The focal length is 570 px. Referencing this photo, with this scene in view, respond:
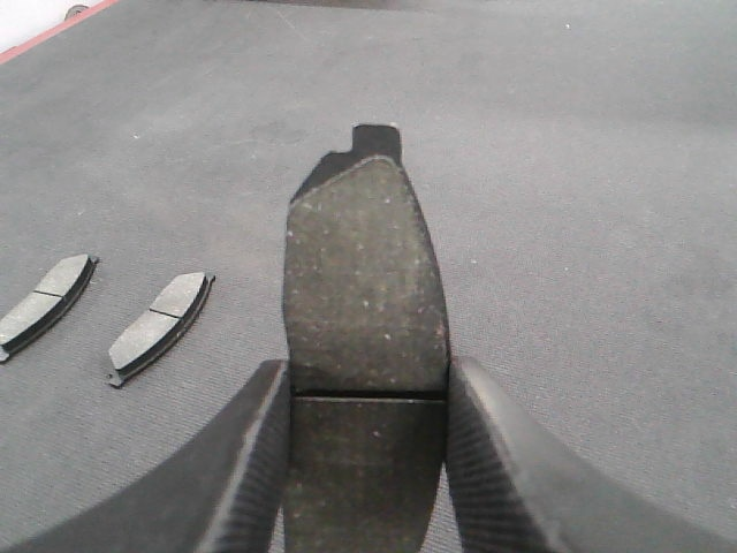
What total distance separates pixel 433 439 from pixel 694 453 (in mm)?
288

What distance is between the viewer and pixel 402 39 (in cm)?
82.2

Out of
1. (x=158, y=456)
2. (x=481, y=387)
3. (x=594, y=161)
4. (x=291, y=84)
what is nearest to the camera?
(x=481, y=387)

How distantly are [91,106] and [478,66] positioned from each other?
50.2 cm

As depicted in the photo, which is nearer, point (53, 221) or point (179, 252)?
point (179, 252)

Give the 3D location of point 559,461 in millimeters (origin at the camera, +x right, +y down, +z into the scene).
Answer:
(27, 29, 81)

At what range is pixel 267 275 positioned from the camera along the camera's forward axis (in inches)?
18.93

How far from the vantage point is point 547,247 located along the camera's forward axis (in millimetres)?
476

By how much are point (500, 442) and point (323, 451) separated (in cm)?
4.7

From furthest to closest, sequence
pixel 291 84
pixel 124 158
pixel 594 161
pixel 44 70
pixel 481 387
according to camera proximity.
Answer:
pixel 44 70 > pixel 291 84 > pixel 124 158 > pixel 594 161 > pixel 481 387

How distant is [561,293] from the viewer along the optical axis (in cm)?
43.7

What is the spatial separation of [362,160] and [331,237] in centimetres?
1.8

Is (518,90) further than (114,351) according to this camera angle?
Yes

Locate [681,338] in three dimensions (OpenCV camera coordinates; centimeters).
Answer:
(21.5, 5.7, 39.7)

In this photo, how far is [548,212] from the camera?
509mm

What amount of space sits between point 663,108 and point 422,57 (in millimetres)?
307

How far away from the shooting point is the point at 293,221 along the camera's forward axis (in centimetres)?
12.1

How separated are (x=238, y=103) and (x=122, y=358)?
0.406 meters

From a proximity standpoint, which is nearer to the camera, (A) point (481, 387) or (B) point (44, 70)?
(A) point (481, 387)

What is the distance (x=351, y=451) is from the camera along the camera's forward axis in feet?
0.397

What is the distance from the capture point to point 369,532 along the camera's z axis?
0.123 metres

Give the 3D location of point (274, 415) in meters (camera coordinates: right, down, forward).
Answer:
(-0.017, 0.029, 0.105)

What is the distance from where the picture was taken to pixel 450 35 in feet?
2.678
